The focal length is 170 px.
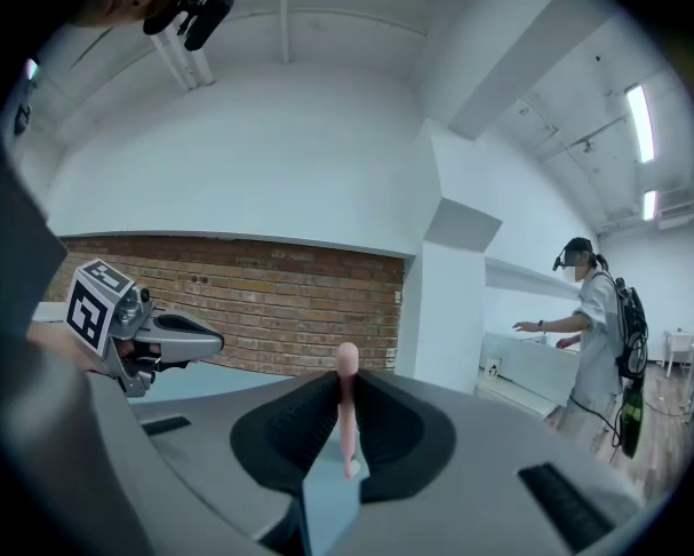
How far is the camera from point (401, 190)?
0.80 m

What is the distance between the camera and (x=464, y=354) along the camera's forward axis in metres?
0.71

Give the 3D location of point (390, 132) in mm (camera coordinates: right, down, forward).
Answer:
(252, -868, 831)

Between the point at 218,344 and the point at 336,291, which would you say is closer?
the point at 218,344

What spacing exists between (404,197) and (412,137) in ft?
1.54

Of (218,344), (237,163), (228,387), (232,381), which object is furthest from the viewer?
(237,163)

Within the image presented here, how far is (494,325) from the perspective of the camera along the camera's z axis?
0.97m

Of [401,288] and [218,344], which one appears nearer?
[218,344]

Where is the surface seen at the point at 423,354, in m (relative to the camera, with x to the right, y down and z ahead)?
(0.340, 0.338, 0.688)

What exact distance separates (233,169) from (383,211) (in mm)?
772

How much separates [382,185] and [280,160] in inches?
20.38

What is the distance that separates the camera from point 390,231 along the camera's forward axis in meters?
0.77

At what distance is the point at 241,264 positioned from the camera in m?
0.80

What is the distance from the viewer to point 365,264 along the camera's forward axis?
88.4 centimetres

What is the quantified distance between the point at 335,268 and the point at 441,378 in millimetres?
750

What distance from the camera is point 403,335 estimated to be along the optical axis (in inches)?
32.53

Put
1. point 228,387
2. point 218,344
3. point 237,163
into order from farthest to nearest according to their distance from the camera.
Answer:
point 237,163 → point 228,387 → point 218,344

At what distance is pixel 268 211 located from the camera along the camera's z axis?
70.1 cm

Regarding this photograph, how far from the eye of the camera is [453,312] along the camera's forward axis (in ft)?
2.37

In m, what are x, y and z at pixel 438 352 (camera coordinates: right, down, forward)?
(0.419, 0.343, 0.694)

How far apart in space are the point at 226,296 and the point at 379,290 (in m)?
0.78

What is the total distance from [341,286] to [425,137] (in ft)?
2.88
